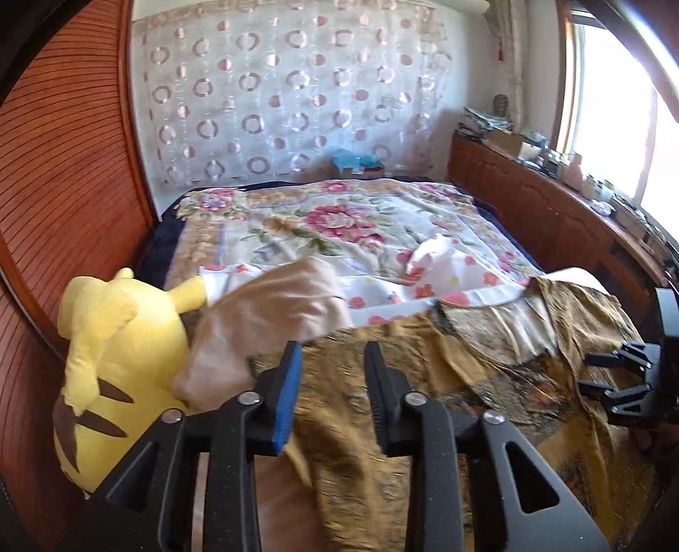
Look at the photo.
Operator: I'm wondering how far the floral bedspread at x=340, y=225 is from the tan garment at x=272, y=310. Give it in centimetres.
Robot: About 72.5 centimetres apart.
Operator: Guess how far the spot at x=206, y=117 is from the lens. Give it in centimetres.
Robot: About 128.4 centimetres from the camera.
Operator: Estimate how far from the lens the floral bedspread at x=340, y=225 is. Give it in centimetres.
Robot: Roughly 90.4 centimetres.
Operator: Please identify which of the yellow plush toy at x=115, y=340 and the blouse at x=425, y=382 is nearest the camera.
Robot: The blouse is in front.
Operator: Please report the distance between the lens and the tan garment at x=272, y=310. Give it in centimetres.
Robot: Its depth is about 22.1 centimetres.
